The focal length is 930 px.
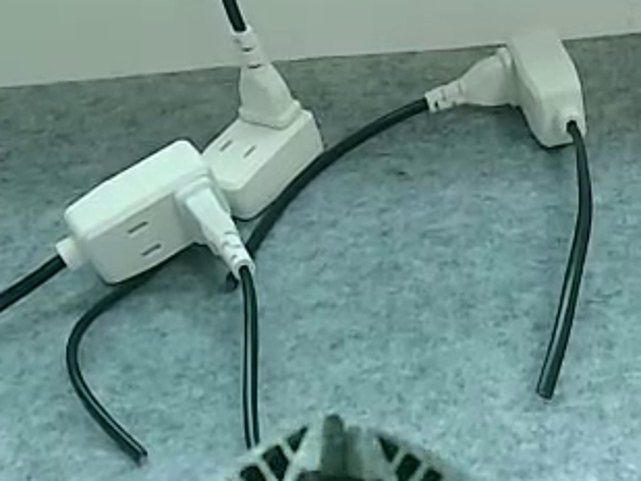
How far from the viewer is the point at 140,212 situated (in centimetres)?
31.4

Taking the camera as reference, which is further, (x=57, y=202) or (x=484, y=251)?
(x=57, y=202)

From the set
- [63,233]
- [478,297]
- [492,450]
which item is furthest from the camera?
[63,233]

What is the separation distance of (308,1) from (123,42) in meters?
0.09

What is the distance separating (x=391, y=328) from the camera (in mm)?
292

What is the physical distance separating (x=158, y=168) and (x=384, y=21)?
159 millimetres

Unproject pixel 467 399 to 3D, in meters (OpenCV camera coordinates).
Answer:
(0.042, 0.045, 0.263)

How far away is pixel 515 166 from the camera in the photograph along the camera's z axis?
0.35m

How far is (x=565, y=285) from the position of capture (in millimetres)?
278

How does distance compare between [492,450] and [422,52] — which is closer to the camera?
[492,450]

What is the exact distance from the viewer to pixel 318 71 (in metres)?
0.44

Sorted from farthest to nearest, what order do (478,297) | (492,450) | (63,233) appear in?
(63,233), (478,297), (492,450)

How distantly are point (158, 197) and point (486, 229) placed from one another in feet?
0.36

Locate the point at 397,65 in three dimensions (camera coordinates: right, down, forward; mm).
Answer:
(35, -81, 430)

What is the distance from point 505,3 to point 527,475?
0.824 ft

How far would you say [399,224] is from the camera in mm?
335

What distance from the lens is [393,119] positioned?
1.265ft

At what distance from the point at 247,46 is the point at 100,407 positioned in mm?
140

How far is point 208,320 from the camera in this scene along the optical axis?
31.1 cm

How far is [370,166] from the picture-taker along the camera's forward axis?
14.51 inches

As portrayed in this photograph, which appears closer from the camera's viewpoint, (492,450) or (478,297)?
(492,450)

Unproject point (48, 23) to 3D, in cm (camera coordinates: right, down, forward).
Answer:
(-12.4, -10.0, 45.2)

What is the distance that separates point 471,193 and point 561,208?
3.4 cm
